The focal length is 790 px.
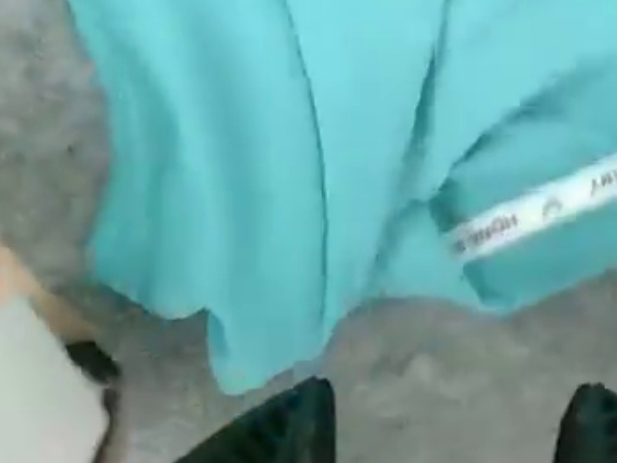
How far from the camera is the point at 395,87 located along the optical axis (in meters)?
0.193

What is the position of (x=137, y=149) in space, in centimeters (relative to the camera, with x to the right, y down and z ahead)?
(-4.1, -2.0, 20.0)

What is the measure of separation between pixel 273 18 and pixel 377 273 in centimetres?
6.9

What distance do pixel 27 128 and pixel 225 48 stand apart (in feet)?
0.188

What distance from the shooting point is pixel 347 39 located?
19.0 centimetres

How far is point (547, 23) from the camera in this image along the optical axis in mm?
195

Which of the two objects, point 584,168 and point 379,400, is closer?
point 584,168

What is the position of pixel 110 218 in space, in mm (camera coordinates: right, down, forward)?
(-50, -3, 211)

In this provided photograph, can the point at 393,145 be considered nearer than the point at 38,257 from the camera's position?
Yes

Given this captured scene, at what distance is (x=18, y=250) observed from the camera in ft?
0.721

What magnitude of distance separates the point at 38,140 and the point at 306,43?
7.3 centimetres

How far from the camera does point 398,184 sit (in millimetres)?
202

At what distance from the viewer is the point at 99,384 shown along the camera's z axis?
0.229 meters

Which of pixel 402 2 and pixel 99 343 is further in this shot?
pixel 99 343

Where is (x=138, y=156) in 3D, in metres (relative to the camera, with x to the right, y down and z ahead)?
(-0.041, -0.018, 0.200)

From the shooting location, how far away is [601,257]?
21.2cm

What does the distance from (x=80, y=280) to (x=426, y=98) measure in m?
0.104

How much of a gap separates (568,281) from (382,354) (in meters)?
0.057

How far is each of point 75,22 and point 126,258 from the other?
0.057 metres

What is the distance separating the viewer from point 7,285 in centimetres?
22.7

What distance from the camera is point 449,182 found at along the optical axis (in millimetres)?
209
